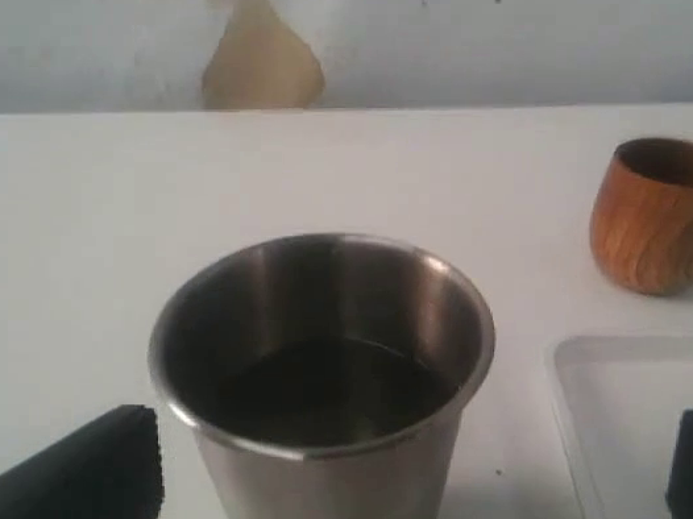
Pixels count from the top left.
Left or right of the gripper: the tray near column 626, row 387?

Right

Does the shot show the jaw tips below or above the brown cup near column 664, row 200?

Below

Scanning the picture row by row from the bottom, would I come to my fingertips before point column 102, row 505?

No

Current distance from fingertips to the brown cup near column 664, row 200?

27.0 centimeters

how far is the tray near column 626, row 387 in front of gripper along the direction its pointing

19.0 centimeters

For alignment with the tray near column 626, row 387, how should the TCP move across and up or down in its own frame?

Right 11.1 centimeters, then down 10.2 centimeters

